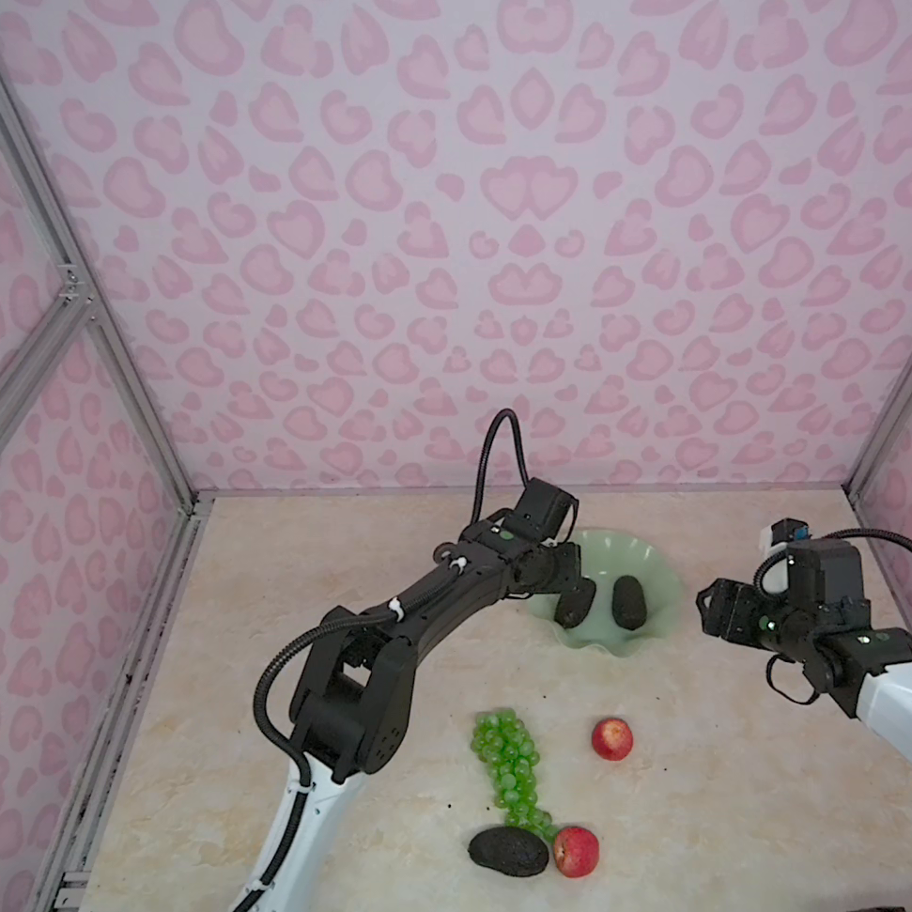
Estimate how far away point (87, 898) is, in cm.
82.1
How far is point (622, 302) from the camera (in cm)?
99.8
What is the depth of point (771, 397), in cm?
112.3
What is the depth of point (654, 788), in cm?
89.9
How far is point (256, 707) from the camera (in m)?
0.536
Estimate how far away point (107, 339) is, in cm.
100.3
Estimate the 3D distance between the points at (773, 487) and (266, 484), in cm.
90.8
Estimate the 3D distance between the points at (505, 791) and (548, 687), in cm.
18.2
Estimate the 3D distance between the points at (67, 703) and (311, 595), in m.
0.356
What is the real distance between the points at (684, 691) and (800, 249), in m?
0.623
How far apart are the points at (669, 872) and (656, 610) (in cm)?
36.0
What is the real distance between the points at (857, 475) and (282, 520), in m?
1.000
